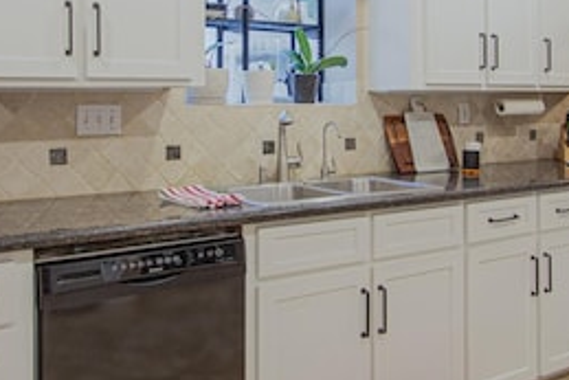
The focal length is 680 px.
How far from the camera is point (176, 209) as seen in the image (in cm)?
229

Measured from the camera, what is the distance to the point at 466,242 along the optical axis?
2834 mm

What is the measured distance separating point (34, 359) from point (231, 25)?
70.2 inches

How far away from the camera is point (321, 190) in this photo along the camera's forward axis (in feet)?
9.70

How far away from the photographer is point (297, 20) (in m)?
3.29

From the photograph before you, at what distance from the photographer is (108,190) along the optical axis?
2.63 metres

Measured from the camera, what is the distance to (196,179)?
2848mm

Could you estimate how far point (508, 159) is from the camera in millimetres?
3911

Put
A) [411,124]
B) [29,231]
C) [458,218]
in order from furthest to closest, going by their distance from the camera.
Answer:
[411,124], [458,218], [29,231]

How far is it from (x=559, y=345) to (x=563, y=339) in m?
0.04

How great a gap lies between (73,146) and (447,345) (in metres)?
1.66

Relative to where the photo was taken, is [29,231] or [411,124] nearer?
[29,231]

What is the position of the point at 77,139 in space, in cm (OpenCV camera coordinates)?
(-77, -20, 255)

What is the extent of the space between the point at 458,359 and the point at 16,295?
177cm

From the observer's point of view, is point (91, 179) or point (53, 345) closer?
point (53, 345)

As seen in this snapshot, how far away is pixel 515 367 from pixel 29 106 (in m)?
2.27

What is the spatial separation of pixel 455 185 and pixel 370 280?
2.15 feet

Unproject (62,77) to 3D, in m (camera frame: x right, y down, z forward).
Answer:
(-0.73, -0.37, 2.21)

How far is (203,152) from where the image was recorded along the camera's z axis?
2856 mm

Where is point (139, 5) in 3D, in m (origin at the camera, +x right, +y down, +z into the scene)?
(-0.50, -0.64, 2.31)

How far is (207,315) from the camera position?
2177 mm

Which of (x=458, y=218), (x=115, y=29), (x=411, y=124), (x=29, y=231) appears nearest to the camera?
(x=29, y=231)
